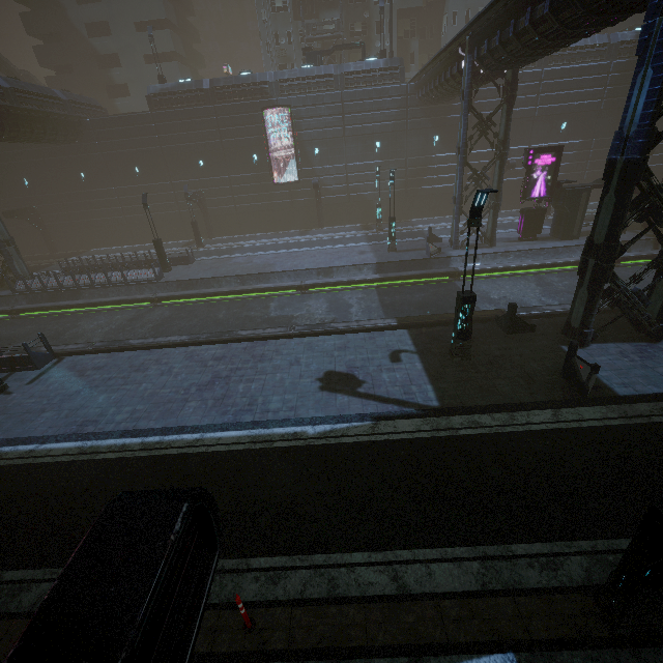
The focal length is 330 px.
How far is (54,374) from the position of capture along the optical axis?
13.5 meters

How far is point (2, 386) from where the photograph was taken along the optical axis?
41.3ft

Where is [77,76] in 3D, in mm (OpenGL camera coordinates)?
(-31623, 31751, -41219)

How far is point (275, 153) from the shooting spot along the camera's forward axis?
1296 inches

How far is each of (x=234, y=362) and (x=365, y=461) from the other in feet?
22.9

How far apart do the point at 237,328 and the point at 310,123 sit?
23.9 meters

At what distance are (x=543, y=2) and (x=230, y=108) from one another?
26901 millimetres

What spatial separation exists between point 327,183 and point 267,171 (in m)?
6.25

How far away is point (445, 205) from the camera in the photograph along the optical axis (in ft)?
115

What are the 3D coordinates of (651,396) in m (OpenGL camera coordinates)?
(9.06, -1.84, -9.40)

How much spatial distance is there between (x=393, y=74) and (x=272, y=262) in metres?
21.4

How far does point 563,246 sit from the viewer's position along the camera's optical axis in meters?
22.5

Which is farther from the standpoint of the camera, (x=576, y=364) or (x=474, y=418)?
(x=576, y=364)

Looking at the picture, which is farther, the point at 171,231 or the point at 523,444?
the point at 171,231

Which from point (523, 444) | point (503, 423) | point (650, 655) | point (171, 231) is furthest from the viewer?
point (171, 231)

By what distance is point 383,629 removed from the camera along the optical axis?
535 centimetres

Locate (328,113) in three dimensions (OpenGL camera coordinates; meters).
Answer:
(-0.24, 20.51, -31.17)

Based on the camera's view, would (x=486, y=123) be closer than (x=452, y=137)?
Yes

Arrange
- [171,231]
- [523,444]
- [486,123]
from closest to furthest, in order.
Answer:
[523,444]
[486,123]
[171,231]

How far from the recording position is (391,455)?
840 centimetres

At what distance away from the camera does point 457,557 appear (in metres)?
6.19

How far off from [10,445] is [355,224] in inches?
1279

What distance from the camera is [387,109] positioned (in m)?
31.1
